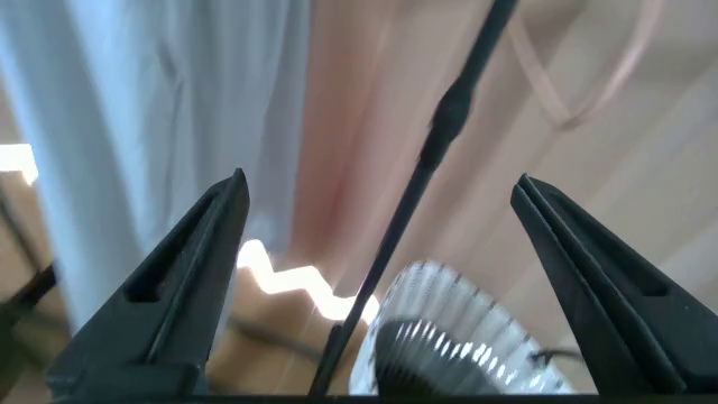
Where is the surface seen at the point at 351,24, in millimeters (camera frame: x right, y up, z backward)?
(-13, 288, -585)

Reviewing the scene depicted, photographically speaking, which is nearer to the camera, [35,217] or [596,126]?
[596,126]

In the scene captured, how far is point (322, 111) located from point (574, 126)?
0.450 metres

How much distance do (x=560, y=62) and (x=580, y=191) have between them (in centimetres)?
26.2

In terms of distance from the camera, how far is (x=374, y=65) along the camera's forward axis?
2.039 ft

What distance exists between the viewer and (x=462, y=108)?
0.347 metres

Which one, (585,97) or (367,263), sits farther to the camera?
(367,263)

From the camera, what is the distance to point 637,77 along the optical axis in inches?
21.88

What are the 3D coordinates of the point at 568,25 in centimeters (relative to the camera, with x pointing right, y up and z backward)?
(30.3, 25.9, -52.7)

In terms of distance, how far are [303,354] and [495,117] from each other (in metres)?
0.698

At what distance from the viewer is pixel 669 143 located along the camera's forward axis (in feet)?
2.003

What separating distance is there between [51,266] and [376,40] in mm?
925

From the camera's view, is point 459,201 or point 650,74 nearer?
point 650,74

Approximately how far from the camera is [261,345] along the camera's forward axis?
2.930ft

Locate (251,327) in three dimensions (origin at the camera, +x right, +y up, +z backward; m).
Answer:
(-0.273, -0.314, -0.918)

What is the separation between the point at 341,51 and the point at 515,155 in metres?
0.365

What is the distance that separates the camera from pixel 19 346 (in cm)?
74.9

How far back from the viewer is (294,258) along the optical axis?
1034mm

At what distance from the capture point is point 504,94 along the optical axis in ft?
1.995

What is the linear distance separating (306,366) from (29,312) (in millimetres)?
629

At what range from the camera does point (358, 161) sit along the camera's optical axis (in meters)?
0.765
